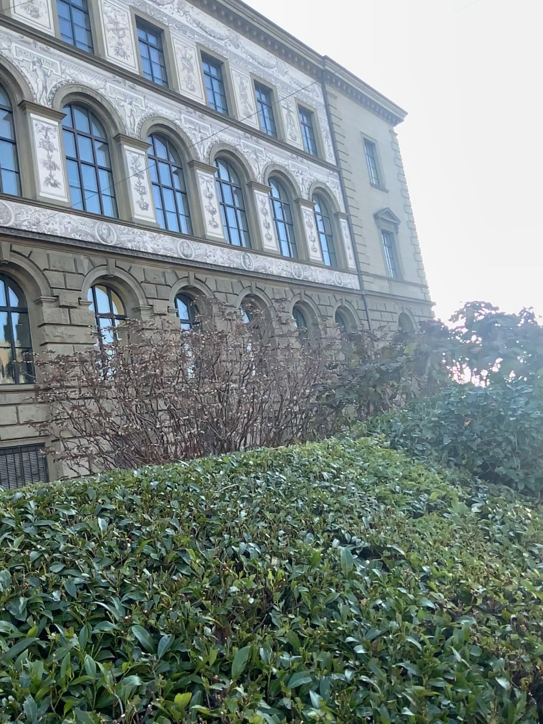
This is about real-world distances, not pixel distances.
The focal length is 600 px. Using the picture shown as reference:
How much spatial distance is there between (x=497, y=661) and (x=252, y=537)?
80 cm

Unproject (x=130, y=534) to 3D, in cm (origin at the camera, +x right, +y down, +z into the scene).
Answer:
(-43, 56, 185)

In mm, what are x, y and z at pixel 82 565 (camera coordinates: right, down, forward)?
(-499, 560, 1591)

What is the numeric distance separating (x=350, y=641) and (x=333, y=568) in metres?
0.36

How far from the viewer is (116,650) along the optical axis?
135 cm

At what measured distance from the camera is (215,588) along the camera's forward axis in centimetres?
166

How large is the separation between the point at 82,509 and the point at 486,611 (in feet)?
4.36

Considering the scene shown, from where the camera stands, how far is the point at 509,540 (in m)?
2.54

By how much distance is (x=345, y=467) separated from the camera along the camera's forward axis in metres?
2.94

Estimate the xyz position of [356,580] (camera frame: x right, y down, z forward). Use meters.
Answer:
(0.27, 0.70, 1.85)

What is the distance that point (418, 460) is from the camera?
3.40m

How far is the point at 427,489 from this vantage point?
9.52 ft

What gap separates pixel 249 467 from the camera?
277 centimetres

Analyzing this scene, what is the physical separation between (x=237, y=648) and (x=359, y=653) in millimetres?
316

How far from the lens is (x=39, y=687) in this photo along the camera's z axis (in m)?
1.20

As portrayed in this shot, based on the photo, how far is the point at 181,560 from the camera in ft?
5.79

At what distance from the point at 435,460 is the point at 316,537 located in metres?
1.60
